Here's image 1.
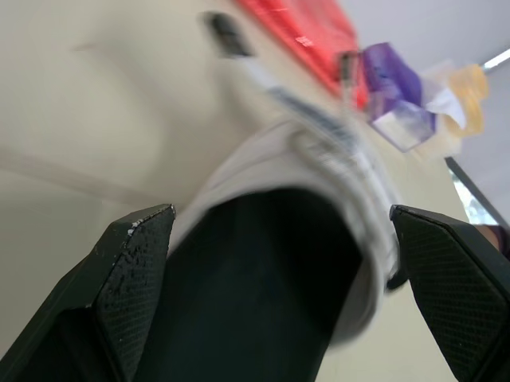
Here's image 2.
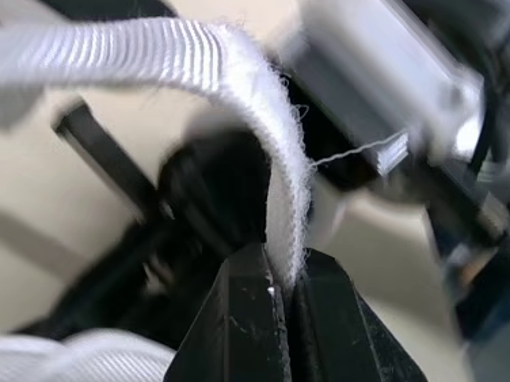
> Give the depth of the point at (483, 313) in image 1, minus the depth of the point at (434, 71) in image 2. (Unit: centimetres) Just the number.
-6.1
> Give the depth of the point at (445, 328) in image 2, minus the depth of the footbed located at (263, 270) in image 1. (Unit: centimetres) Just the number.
13.6
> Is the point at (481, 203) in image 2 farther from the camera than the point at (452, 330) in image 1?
yes
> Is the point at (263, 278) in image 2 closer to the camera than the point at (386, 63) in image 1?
yes
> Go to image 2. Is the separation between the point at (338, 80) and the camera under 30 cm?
yes
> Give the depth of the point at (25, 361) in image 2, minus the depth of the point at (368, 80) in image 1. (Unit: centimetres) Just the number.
-32.4
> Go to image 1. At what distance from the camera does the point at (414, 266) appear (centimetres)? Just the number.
8.7
